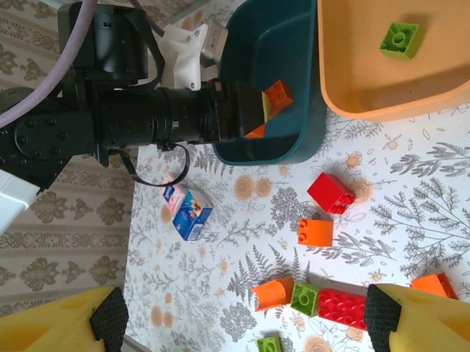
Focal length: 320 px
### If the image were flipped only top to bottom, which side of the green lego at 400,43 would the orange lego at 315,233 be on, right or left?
left

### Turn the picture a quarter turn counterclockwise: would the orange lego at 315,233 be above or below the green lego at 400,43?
below

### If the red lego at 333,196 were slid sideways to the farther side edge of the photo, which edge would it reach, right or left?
left

